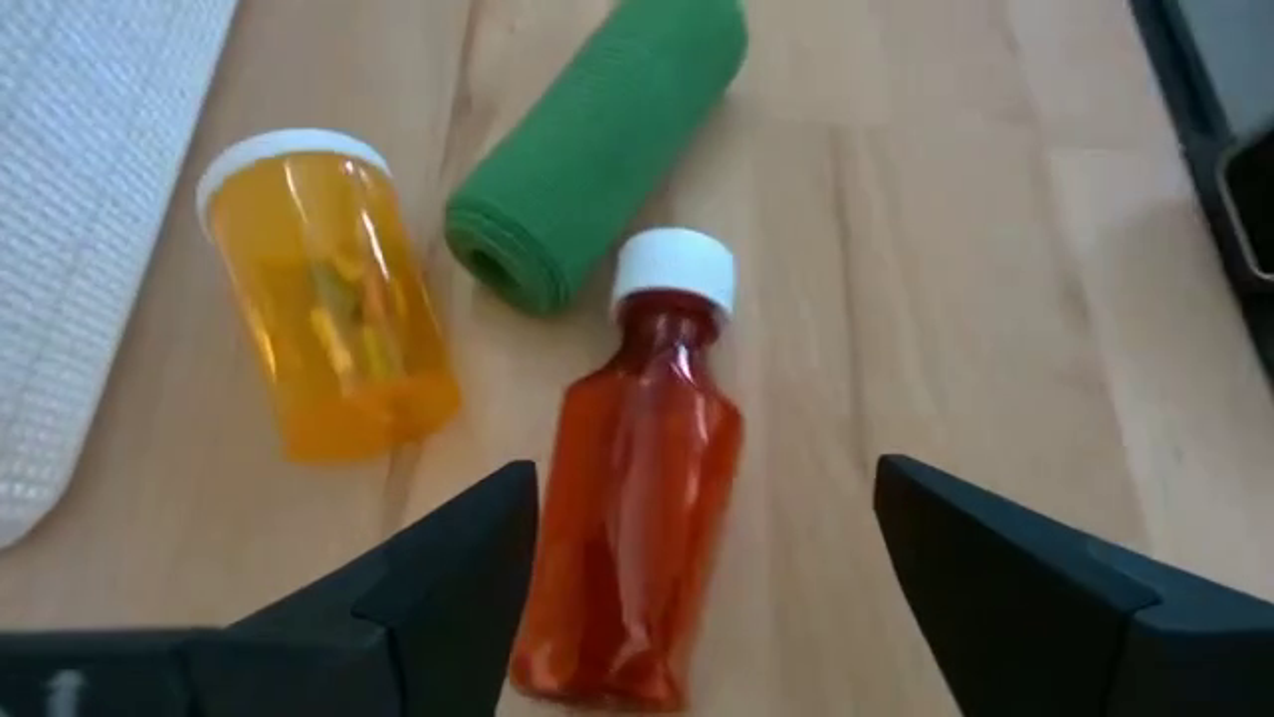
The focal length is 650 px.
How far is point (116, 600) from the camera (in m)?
0.135
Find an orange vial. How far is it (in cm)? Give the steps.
Location: (647, 425)
Endpoints: (553, 451), (729, 486)
Span in the image = √((729 - 553)² + (486 - 451)²) = 179 px
Physical span ≈ 3.7 cm
Distance from the camera = focal length × physical span / span in the image = 650 × 3.7 / 179 = 13.4 cm
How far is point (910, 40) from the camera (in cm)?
20.8
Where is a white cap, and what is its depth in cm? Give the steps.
Location: (679, 259)
Endpoints: (617, 267), (732, 273)
Span in the image = √((732 - 617)² + (273 - 267)²) = 115 px
Physical span ≈ 2.7 cm
Distance from the camera = focal length × physical span / span in the image = 650 × 2.7 / 115 = 15.3 cm
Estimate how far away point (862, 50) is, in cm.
20.6
